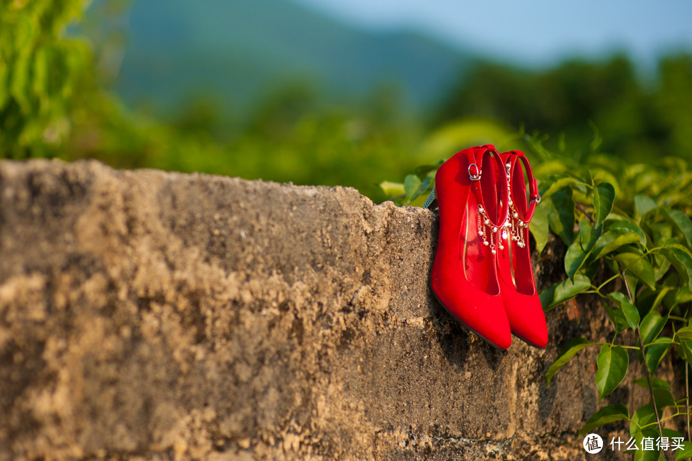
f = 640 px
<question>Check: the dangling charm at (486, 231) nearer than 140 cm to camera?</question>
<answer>Yes</answer>
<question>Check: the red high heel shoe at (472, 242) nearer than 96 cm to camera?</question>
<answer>Yes</answer>
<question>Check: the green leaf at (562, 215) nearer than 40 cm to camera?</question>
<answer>No</answer>
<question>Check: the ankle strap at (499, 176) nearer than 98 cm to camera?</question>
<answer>Yes</answer>
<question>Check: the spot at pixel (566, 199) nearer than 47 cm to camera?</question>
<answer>No</answer>
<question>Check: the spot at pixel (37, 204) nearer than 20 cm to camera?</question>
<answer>No</answer>
